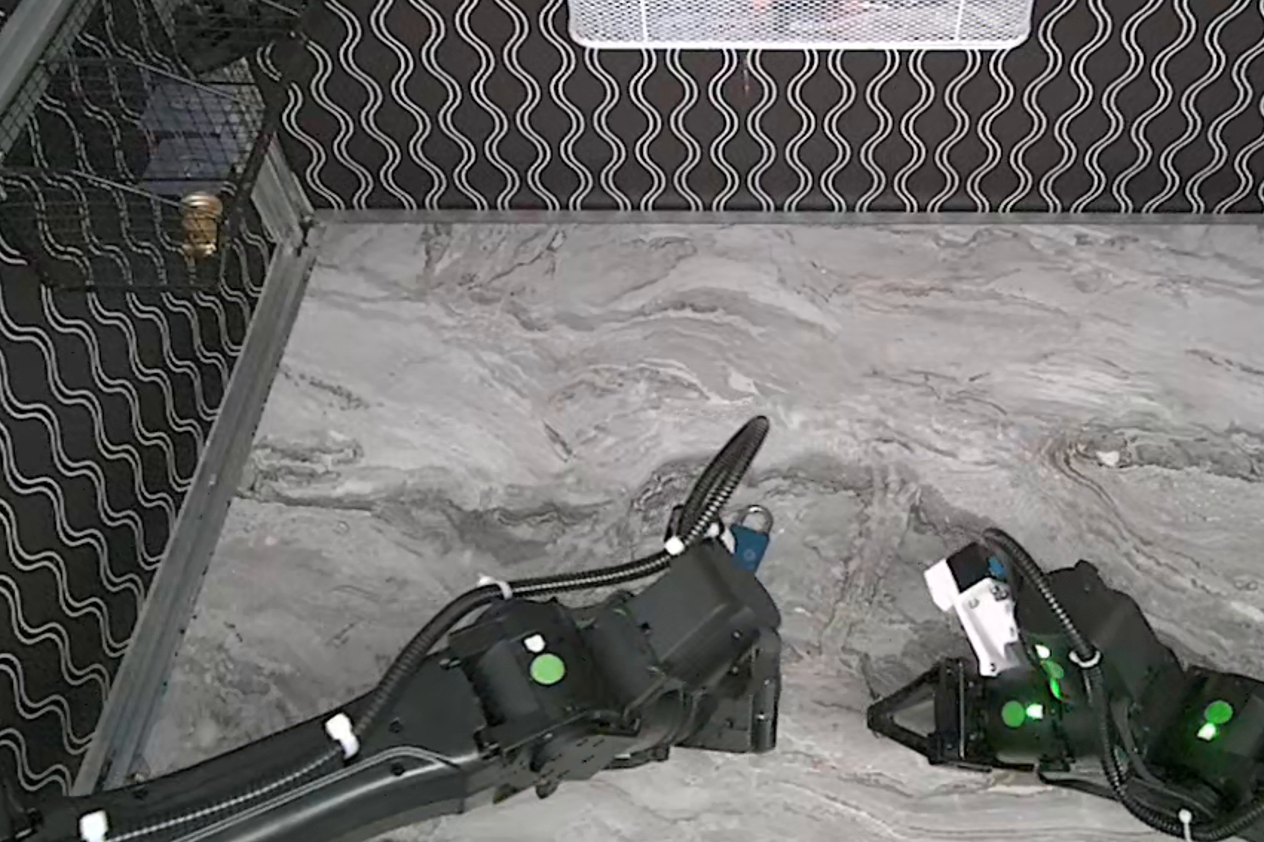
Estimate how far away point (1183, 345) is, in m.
1.124
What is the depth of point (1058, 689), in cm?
66.2
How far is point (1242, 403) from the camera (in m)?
1.078
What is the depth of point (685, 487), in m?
1.018
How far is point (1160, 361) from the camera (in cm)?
111.1
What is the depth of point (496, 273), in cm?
117.5
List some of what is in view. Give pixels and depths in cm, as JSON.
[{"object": "brass padlock in basket", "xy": [201, 210], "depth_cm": 82.3}]
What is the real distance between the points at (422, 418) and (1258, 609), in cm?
77.1
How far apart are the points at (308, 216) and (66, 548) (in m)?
0.483
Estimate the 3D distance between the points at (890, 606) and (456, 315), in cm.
52.8
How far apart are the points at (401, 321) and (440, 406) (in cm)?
11.5
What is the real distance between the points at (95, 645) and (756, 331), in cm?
64.1
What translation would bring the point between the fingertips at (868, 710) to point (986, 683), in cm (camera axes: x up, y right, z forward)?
4.1, 7.0, -7.0
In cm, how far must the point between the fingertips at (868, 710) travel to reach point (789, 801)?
12.0
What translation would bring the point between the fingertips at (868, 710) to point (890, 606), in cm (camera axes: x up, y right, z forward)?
3.7, 3.3, 15.1
